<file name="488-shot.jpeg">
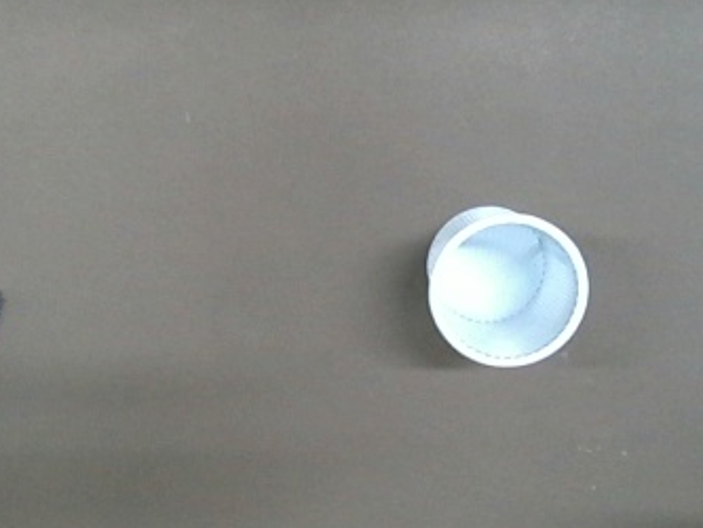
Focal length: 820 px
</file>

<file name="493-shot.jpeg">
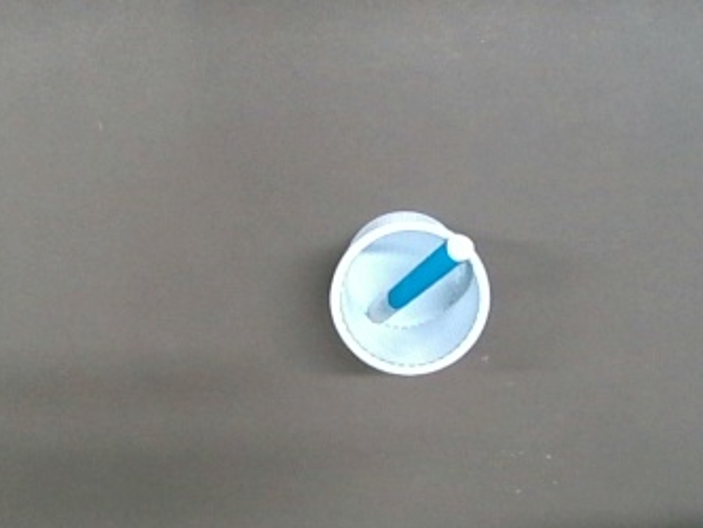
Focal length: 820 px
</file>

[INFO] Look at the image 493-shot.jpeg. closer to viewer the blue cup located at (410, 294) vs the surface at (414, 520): The blue cup located at (410, 294).
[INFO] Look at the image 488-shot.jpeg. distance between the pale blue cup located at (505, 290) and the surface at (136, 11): 31 centimetres.
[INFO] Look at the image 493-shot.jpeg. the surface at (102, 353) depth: 58 centimetres.
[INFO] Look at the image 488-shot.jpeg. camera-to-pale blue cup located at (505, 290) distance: 56 centimetres.
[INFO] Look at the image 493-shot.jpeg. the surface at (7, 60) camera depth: 54 centimetres.
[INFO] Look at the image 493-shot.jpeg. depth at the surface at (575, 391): 58 centimetres.
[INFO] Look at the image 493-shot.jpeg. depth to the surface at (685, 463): 59 centimetres.
